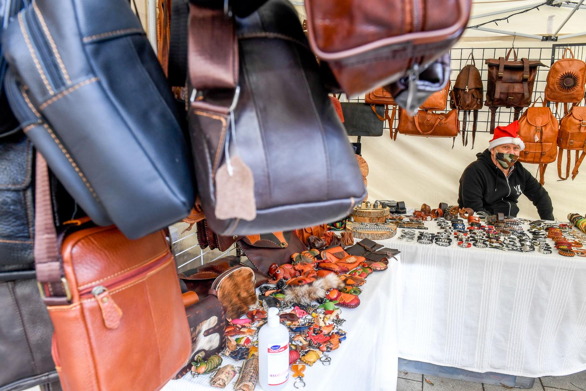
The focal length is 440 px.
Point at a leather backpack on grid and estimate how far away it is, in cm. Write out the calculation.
Pixel: (468, 96)
Edge pixels: (467, 144), (470, 52)
Size in the image = √((470 - 467)² + (144 - 52)²) = 92 px
Real size ≈ 59.8 cm
Distance from the camera = focal length × real size / size in the image = 440 × 59.8 / 92 = 286.0 cm
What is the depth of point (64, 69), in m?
0.663
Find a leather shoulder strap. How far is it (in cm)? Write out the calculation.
Pixel: (47, 241)
Edge pixels: (37, 151), (54, 304)
Size in the image = √((54 - 37)² + (304 - 151)²) = 154 px
Real size ≈ 25.6 cm
Distance from the camera = focal length × real size / size in the image = 440 × 25.6 / 154 = 73.1 cm
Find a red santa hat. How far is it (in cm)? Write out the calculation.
Pixel: (507, 136)
Edge pixels: (488, 142), (518, 133)
Size in the image = √((518 - 488)² + (142 - 133)²) = 31 px
Real size ≈ 19.1 cm
Distance from the camera = focal length × real size / size in the image = 440 × 19.1 / 31 = 271.1 cm
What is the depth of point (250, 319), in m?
1.331
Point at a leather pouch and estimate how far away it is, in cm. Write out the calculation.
Pixel: (205, 330)
Edge pixels: (180, 378), (213, 295)
Size in the image = √((213 - 180)² + (378 - 295)²) = 89 px
Real size ≈ 23.0 cm
Distance from the camera = focal length × real size / size in the image = 440 × 23.0 / 89 = 113.7 cm
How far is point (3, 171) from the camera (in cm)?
75.9
